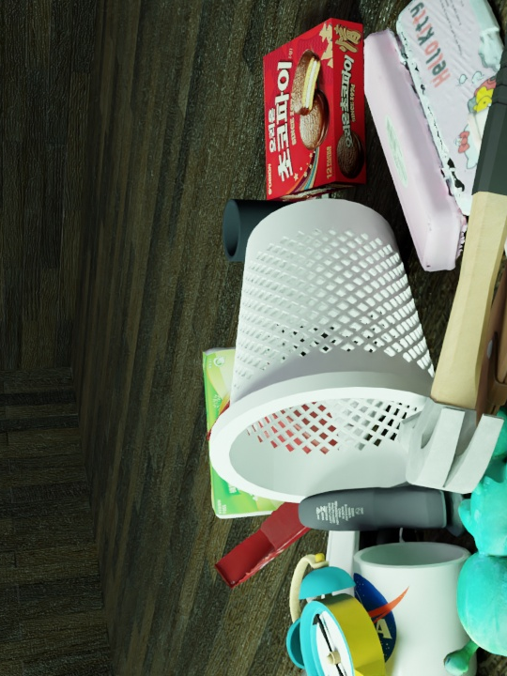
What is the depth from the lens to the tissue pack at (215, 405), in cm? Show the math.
Edges: (204, 352), (254, 516)
True size parallel to the image plane ≈ 20.6 cm
Size in pixels = √((254 − 204)² + (516 − 352)²) = 171 px
Focal length ≈ 860 px
Depth = focal length × true size / size in pixels = 860 × 20.6 / 171 = 103.6 cm
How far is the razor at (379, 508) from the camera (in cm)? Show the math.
Edges: (297, 508), (458, 504)
True size parallel to the image plane ≈ 12.9 cm
Size in pixels = √((458 − 297)² + (508 − 504)²) = 161 px
Depth = focal length × true size / size in pixels = 860 × 12.9 / 161 = 68.9 cm
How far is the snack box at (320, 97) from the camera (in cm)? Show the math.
Edges: (316, 25), (319, 192)
True size parallel to the image plane ≈ 16.9 cm
Size in pixels = √((319 − 316)² + (192 − 25)²) = 167 px
Depth = focal length × true size / size in pixels = 860 × 16.9 / 167 = 87.0 cm
